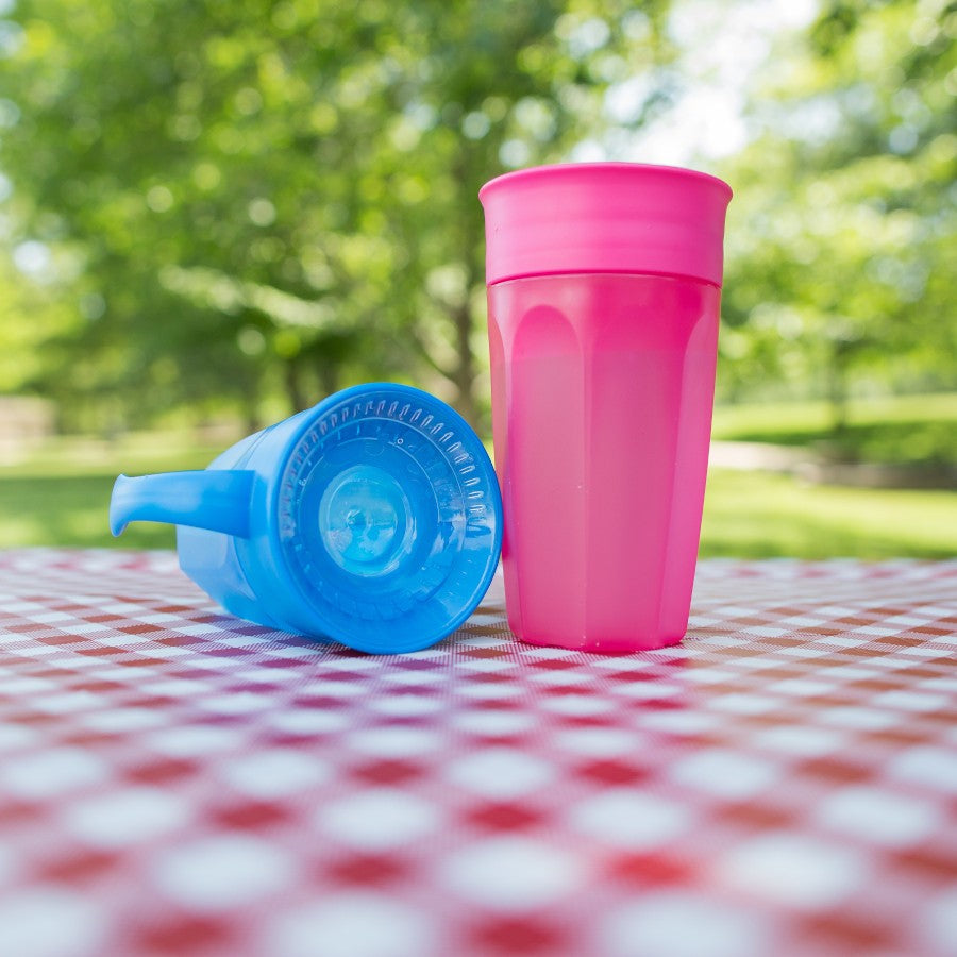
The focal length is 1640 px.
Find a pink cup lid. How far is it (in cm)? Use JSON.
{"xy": [604, 220], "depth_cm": 51.5}
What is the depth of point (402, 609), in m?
0.53
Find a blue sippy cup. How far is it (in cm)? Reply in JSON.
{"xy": [339, 520], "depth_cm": 52.2}
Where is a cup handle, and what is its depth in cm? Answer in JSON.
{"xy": [185, 500], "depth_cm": 50.3}
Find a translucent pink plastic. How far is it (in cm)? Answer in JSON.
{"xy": [604, 410], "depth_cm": 52.3}
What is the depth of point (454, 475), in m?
0.54
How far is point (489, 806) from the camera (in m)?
0.38
